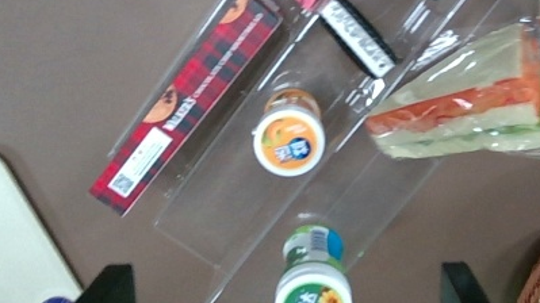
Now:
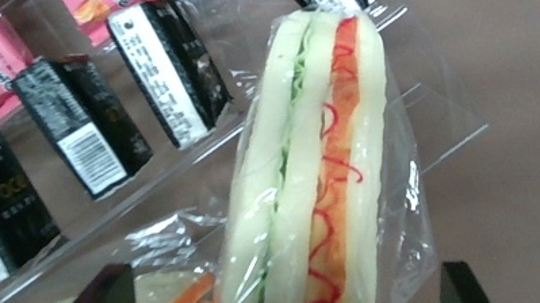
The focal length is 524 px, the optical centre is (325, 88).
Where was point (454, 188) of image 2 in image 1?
out of view
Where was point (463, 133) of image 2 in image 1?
out of view
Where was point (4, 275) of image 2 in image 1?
[392, 65]
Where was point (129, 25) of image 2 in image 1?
out of view
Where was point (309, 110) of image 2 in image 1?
out of view
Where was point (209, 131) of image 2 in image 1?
out of view
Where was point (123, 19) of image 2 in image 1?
out of view
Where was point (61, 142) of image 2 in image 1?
out of view
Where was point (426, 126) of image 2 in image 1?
out of view
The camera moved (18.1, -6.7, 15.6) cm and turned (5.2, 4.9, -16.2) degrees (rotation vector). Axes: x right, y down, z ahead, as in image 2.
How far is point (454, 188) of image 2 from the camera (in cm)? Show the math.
Match in image 1: out of view, so can't triangulate
Depth by eye ≈ 41.7 cm
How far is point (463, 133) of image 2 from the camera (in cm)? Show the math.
Match in image 1: out of view, so can't triangulate
Depth by eye ≈ 41.2 cm
